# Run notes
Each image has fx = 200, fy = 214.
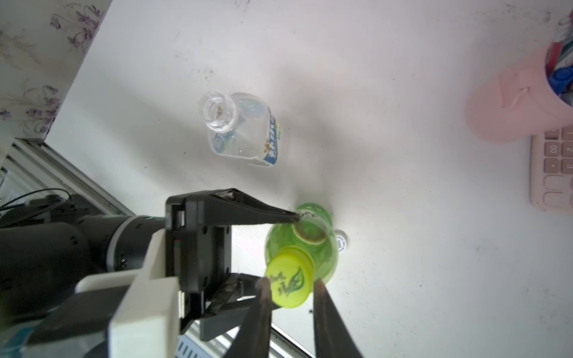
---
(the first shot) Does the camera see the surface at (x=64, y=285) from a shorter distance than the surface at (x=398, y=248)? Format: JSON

{"estimate": true}

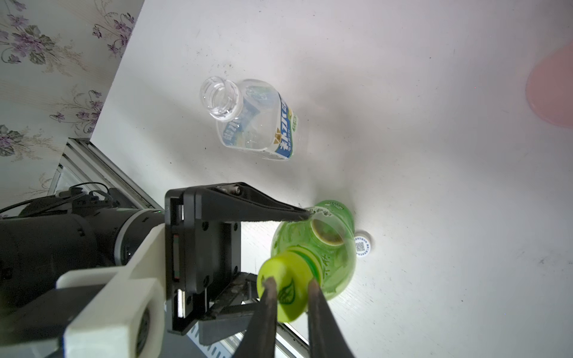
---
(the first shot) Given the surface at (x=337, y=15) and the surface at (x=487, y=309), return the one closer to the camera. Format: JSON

{"estimate": "surface at (x=487, y=309)"}

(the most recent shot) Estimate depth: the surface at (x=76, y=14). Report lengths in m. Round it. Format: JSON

{"estimate_m": 0.44}

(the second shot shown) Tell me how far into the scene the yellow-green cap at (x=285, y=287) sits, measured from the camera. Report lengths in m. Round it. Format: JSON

{"estimate_m": 0.10}

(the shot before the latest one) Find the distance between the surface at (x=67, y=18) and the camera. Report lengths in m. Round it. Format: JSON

{"estimate_m": 0.45}

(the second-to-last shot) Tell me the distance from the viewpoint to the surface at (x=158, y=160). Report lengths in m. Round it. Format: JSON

{"estimate_m": 0.40}

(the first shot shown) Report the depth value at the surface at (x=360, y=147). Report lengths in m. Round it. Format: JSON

{"estimate_m": 0.33}

